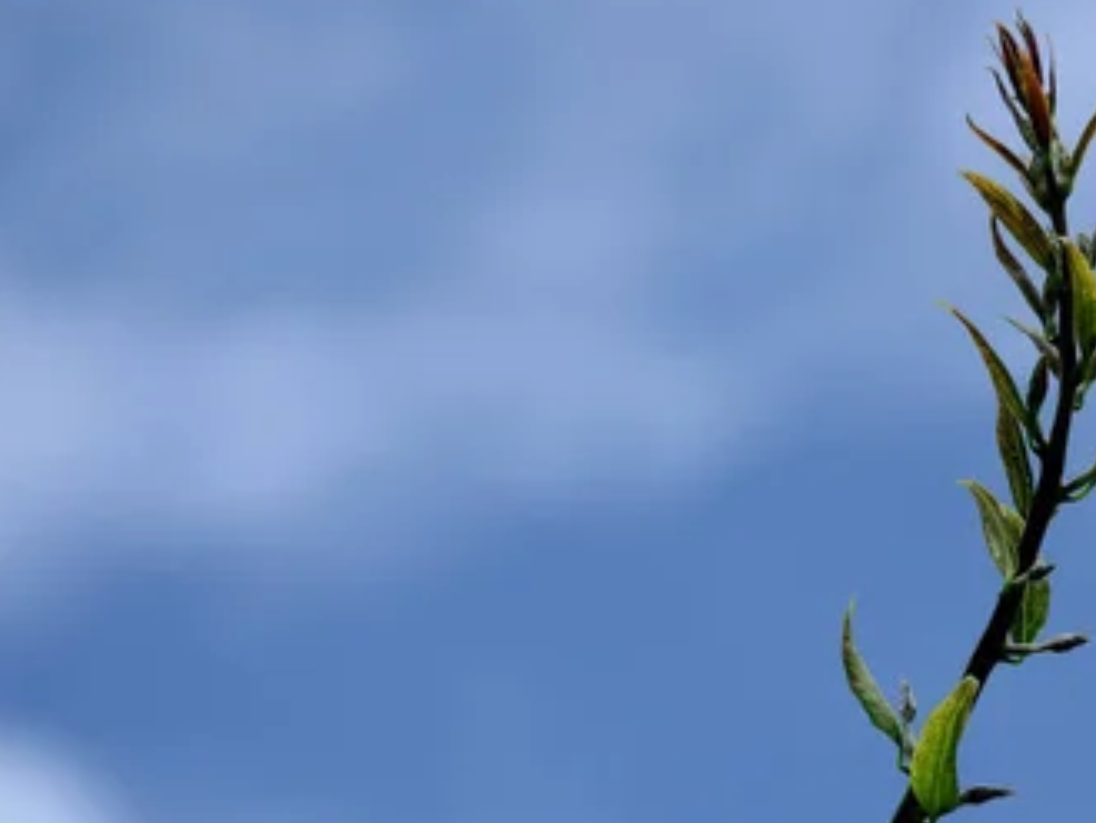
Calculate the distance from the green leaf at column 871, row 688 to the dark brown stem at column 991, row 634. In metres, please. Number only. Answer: 0.033
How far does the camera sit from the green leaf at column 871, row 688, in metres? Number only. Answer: 0.390
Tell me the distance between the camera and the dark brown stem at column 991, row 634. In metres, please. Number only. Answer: 0.362
